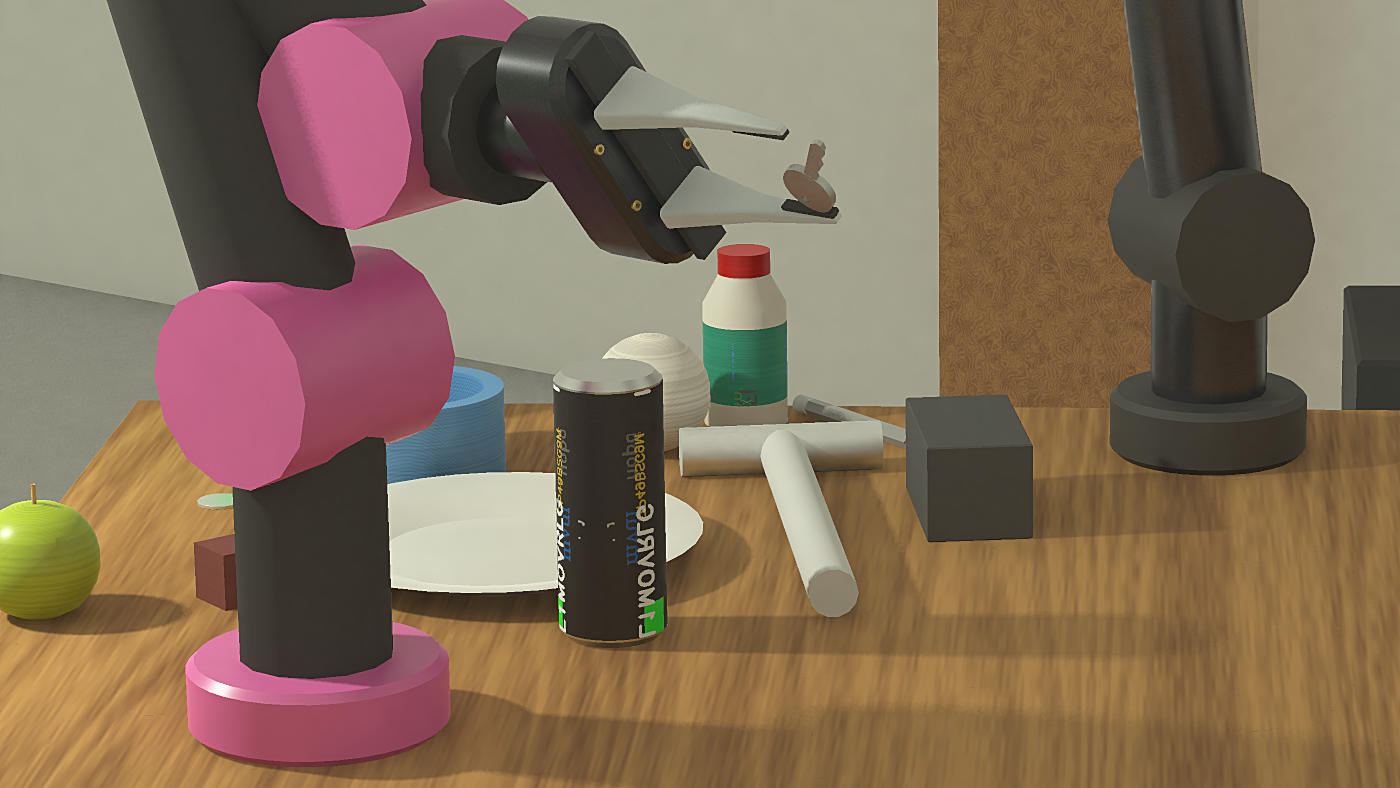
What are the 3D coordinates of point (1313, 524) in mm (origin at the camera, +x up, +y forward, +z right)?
(-68, 2475, 322)

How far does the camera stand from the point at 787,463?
2512mm

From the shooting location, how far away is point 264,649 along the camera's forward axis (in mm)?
2152

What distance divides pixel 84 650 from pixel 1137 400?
0.621 m

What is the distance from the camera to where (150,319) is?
670.6 cm

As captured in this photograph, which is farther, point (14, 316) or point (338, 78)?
point (14, 316)

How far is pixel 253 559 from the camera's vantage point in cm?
214.4

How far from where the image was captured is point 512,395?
247.11 inches

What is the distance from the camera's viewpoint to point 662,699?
2.219 m

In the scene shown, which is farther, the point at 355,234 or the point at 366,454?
the point at 355,234

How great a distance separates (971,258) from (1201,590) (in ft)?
10.264

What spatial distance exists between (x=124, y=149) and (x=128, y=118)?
0.157 ft

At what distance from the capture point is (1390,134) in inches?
217.10

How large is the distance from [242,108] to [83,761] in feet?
1.009

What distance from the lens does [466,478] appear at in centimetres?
253.0

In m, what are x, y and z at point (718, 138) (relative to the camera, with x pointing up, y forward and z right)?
(0.331, 6.117, 0.024)

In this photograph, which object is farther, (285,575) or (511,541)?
(511,541)
